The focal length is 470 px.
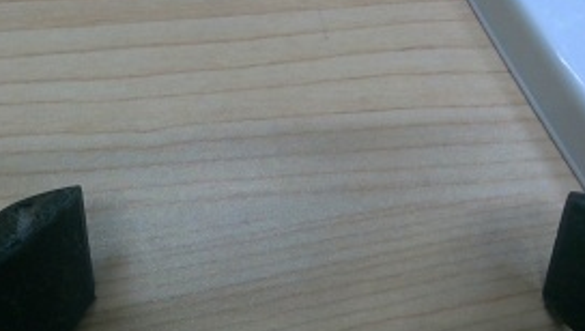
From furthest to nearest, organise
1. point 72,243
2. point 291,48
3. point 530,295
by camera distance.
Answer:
1. point 291,48
2. point 530,295
3. point 72,243

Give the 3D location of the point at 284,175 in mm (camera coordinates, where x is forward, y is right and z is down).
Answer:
(109, -2, 2)

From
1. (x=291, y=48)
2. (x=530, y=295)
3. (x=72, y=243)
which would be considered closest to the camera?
(x=72, y=243)

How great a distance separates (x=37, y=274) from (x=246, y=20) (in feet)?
0.289

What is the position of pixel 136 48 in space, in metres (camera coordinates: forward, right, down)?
(0.124, -0.042, -0.031)

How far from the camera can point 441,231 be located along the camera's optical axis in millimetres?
103

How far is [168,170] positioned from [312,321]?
4.7 centimetres

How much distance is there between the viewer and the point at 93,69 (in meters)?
0.121

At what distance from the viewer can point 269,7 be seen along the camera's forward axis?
0.132 metres

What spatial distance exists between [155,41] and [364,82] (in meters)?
0.056

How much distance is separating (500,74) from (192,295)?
9.5 cm

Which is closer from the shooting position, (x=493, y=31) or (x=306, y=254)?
(x=306, y=254)

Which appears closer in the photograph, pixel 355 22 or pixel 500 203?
pixel 500 203

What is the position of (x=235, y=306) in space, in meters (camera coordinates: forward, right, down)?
(0.094, -0.012, 0.029)

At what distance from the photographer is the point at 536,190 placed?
0.357 ft

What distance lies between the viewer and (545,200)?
0.108 m

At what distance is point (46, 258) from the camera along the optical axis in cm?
6.9

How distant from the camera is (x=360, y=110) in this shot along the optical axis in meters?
0.117

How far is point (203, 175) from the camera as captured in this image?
108 mm

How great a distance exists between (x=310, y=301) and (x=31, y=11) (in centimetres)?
11.0

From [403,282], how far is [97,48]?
0.097 meters

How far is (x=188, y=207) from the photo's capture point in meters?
0.104

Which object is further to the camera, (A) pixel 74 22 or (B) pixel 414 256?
(A) pixel 74 22
